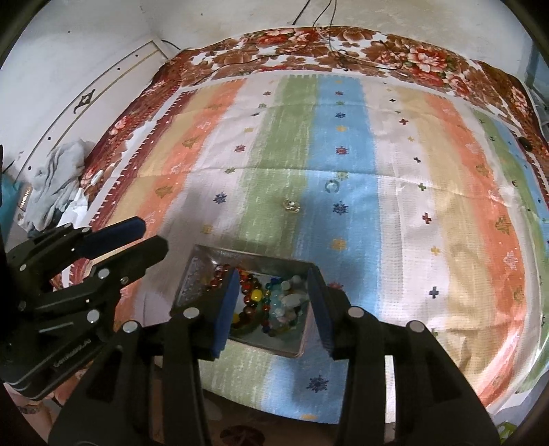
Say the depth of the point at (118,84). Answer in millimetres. 638 millimetres
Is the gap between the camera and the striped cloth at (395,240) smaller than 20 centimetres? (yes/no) no
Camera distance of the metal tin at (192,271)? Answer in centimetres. 22.8 centimetres
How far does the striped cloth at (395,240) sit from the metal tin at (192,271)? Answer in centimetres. 26.1 centimetres
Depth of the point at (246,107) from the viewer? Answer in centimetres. 46.4 centimetres
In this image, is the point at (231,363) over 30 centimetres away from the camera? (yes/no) no
